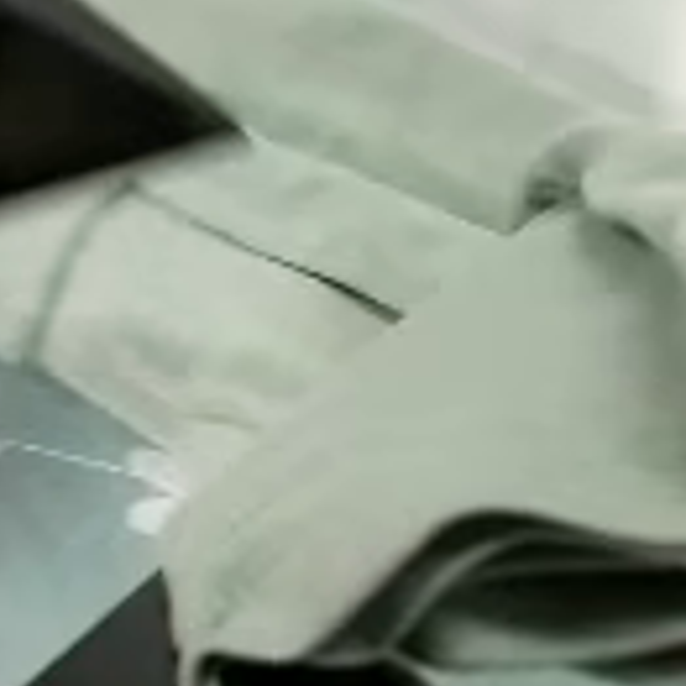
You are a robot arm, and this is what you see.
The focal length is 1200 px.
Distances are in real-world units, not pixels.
Query: how far pixel 13,426 from pixel 128,473
Answer in a sentence.
Result: The distance is about 6.0cm.
Query: how far pixel 589,34 from pixel 2,615
Answer in a sentence.
Result: The distance is about 31.3cm.
Query: how far pixel 70,526 from pixel 500,44
Answer in a sentence.
Result: The distance is about 23.9cm.
Query: Depth to pixel 13,426, please. Tell me briefly.
Result: Looks like 46.9cm.
Query: Compared with pixel 128,473, is pixel 500,44 closer to the camera? (Y/N)
Result: Y
